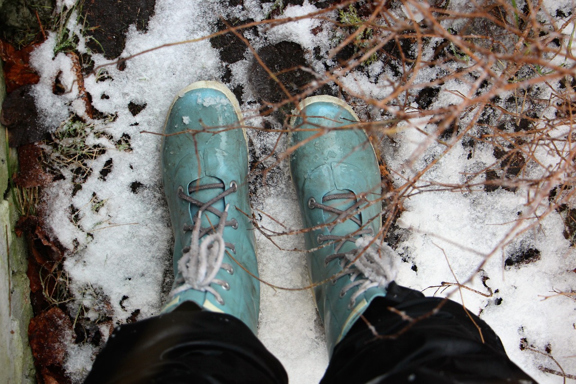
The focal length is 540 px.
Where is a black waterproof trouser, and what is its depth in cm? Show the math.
Position in the image: (354, 359)
Edge pixels: (98, 355), (499, 345)
Span in pixels = √((499 − 98)² + (355 − 345)²) = 401 px
Actual span ≈ 33.5 cm
Depth = focal length × actual span / span in pixels = 540 × 33.5 / 401 = 45.1 cm
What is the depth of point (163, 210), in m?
0.648
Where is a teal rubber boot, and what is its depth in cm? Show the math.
Position in the image: (338, 211)
Edge pixels: (326, 96), (331, 354)
Span in pixels = √((331 − 326)² + (354 − 96)²) = 258 px
Actual span ≈ 29.8 cm
Depth = focal length × actual span / span in pixels = 540 × 29.8 / 258 = 62.4 cm
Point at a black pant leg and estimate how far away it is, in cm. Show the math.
Position in the image: (421, 345)
Edge pixels: (339, 343), (533, 381)
Span in pixels = √((533 − 339)² + (381 − 343)²) = 198 px
Actual span ≈ 16.3 cm
Depth = focal length × actual span / span in pixels = 540 × 16.3 / 198 = 44.5 cm
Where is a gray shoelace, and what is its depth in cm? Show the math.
Position in the image: (207, 248)
Edge pixels: (199, 290), (213, 184)
Span in pixels = √((213 − 199)² + (290 − 184)²) = 107 px
Actual span ≈ 10.6 cm
Depth = focal length × actual span / span in pixels = 540 × 10.6 / 107 = 53.5 cm
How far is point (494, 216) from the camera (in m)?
0.663
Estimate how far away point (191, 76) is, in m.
0.642
